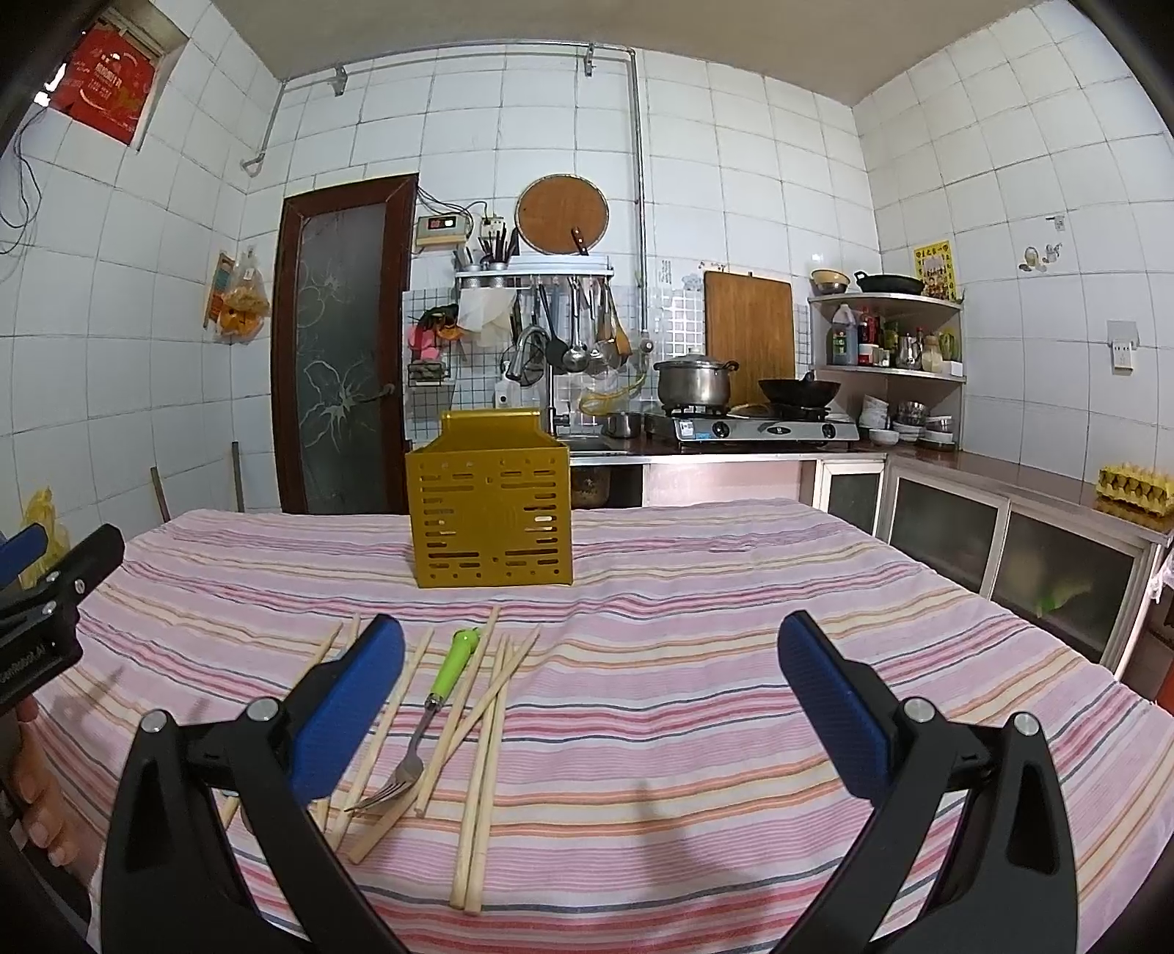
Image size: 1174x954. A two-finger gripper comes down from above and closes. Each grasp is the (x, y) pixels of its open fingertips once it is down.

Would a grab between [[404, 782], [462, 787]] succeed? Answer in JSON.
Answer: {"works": true}

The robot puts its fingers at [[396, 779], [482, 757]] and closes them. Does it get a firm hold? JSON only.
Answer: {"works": true}

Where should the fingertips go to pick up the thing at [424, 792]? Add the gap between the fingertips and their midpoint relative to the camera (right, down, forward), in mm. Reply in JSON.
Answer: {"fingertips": [[419, 753], [468, 758]], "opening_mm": 28, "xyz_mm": [-76, 144, 197]}

